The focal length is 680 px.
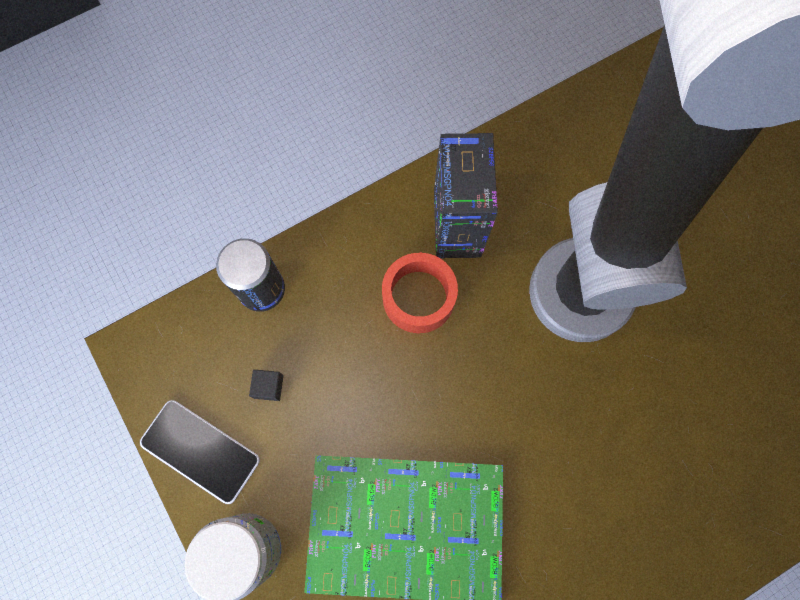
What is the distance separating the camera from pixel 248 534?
0.748 meters

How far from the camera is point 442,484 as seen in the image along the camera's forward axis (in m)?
0.869

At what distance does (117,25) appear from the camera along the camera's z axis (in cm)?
183.2

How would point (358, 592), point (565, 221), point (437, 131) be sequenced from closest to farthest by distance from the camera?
1. point (358, 592)
2. point (565, 221)
3. point (437, 131)

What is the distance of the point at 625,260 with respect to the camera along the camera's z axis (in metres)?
0.679

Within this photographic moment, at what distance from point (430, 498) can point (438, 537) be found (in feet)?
0.157

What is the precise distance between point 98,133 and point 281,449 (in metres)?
1.230

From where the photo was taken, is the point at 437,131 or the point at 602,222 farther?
the point at 437,131

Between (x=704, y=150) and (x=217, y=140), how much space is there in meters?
1.501

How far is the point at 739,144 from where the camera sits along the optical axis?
0.435 m

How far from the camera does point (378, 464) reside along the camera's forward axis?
2.873ft

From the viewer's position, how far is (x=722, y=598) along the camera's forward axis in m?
0.848

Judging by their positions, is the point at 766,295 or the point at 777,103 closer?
the point at 777,103

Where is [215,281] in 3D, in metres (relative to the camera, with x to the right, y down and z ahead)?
(-0.258, -0.026, 0.951)

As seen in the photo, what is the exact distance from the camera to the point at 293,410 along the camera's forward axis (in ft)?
2.972

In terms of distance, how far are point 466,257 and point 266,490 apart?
1.356 feet

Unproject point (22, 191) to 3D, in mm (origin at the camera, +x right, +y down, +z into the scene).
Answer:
(-950, -273, 1711)
